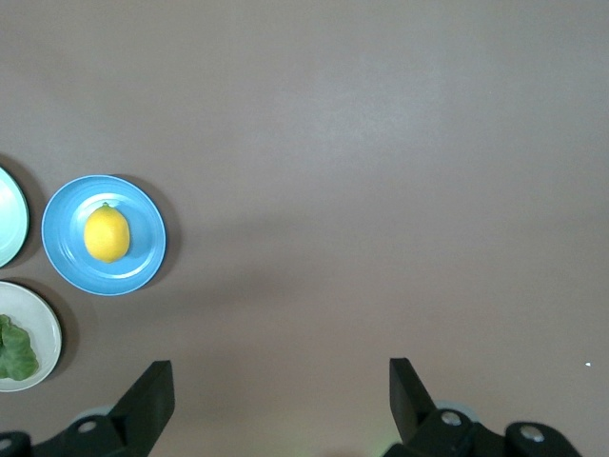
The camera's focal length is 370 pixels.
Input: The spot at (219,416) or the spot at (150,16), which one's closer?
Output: The spot at (150,16)
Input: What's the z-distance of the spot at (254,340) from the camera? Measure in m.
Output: About 0.652 m
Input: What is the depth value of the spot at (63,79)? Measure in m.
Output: About 0.576 m
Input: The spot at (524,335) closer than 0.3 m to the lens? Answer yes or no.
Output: No
